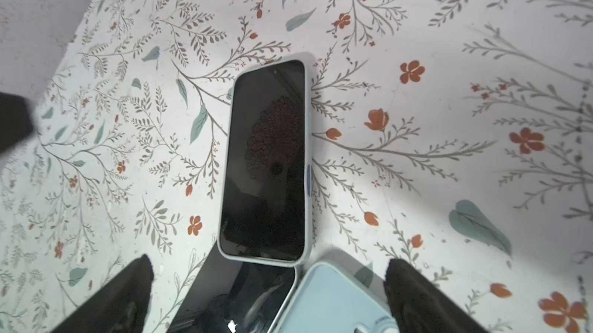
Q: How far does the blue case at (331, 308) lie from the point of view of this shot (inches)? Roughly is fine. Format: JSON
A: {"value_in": 6}
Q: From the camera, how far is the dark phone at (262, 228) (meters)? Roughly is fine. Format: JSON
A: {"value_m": 0.18}
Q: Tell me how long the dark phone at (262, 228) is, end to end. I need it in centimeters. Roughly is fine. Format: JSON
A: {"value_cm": 15}
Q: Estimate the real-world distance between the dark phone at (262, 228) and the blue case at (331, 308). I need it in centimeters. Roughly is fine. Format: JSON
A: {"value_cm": 7}
